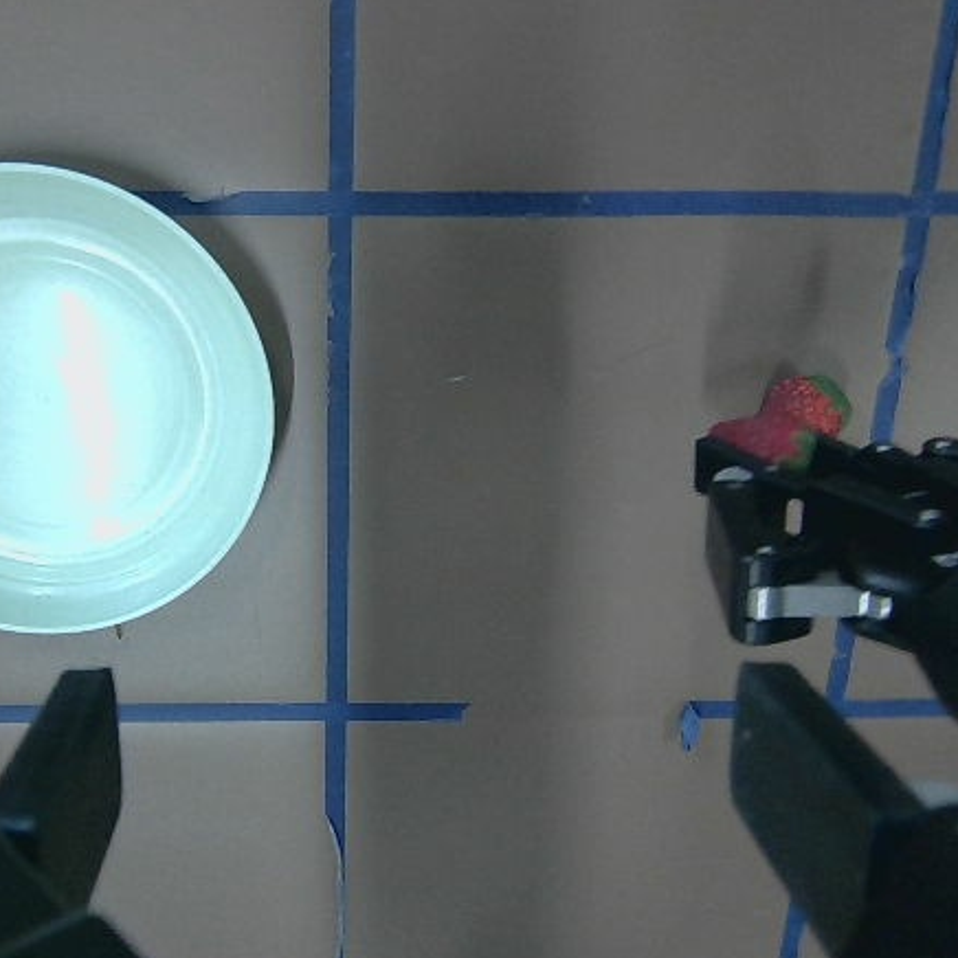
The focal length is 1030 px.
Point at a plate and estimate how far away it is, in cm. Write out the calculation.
Position in the image: (31, 392)
Endpoints: (28, 165), (28, 631)
Size in the image = 631 - 165 = 466 px
Real size: about 19.8 cm
Depth = focal length * real size / size in the image = 1030 * 19.8 / 466 = 43.8 cm
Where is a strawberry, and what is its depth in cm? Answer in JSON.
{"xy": [811, 400], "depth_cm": 42.0}
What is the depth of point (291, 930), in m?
0.531
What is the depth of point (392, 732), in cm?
49.5
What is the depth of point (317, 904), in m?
0.526
